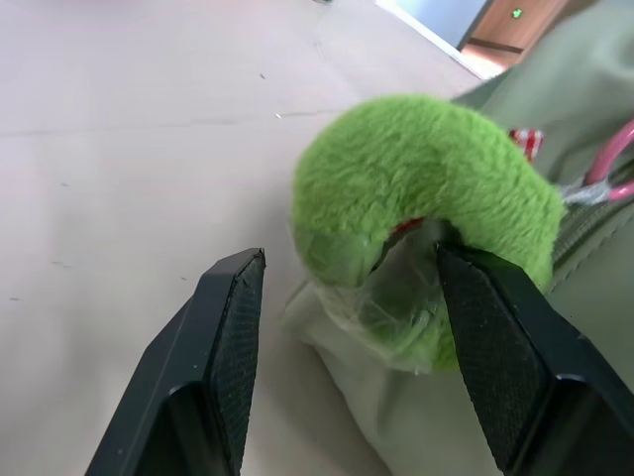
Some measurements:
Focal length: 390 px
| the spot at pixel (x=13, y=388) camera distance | 12 cm |
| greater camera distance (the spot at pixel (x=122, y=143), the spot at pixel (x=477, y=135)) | the spot at pixel (x=122, y=143) |
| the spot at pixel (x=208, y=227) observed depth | 20 cm |
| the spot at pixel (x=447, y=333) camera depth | 10 cm |
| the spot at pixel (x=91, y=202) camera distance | 18 cm |
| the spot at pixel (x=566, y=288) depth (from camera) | 10 cm |
